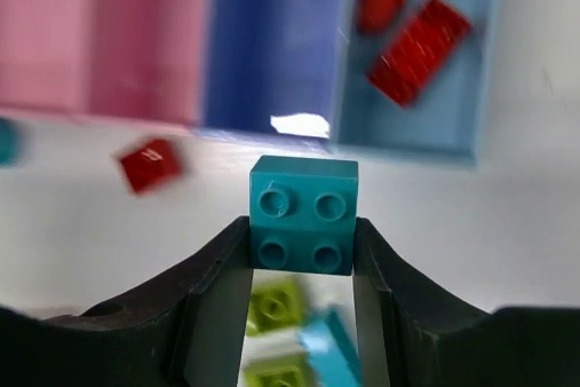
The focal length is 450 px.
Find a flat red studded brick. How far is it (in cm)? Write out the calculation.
Position in the image: (420, 47)
Edge pixels: (384, 94), (452, 7)
Apparent size = sqrt((452 - 384)**2 + (94 - 7)**2) = 110 px
Actual size ~ 6.5 cm
Distance = focal length * actual size / apparent size = 450 * 6.5 / 110 = 26.6 cm
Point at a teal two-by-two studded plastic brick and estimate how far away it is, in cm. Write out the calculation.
Position in the image: (302, 213)
Edge pixels: (298, 271), (305, 158)
Apparent size = sqrt((305 - 298)**2 + (271 - 158)**2) = 113 px
Actual size ~ 3.5 cm
Distance = focal length * actual size / apparent size = 450 * 3.5 / 113 = 13.9 cm
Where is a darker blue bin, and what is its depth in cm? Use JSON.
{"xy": [264, 24], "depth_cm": 30.4}
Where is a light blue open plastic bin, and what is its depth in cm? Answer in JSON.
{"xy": [481, 36], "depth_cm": 24.0}
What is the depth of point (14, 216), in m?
0.355
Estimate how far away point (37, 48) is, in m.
0.339
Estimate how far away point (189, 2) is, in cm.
31.3
